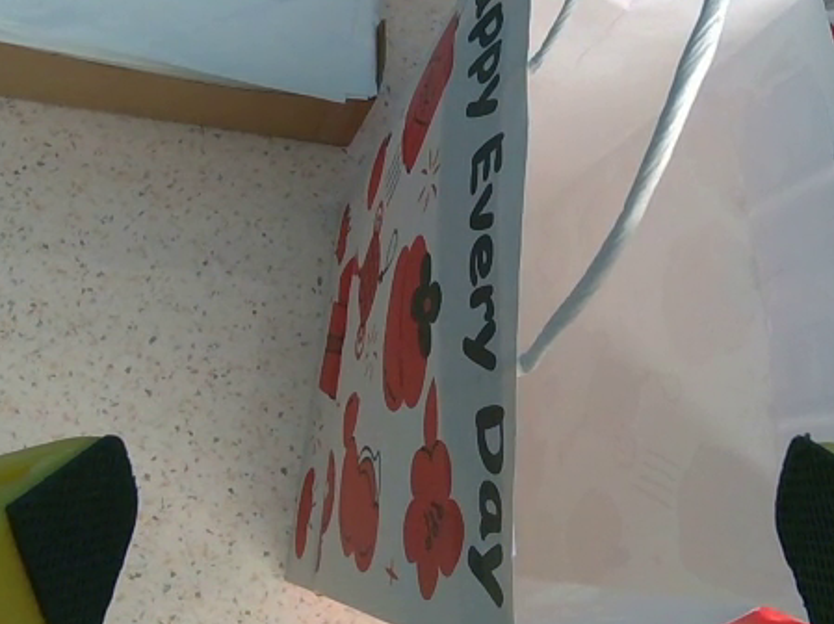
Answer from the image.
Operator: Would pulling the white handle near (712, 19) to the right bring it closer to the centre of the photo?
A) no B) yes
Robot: A
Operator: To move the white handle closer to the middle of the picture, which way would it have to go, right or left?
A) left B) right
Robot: A
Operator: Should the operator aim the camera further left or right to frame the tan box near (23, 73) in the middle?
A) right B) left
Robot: B
